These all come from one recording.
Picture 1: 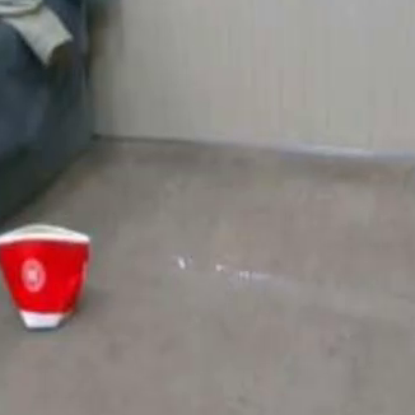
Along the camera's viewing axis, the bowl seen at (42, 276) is 924 millimetres out.
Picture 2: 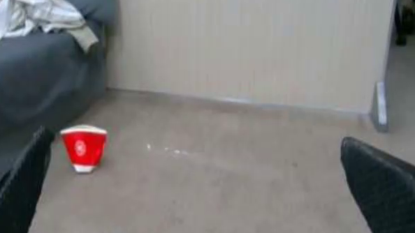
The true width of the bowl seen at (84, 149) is 131 millimetres.
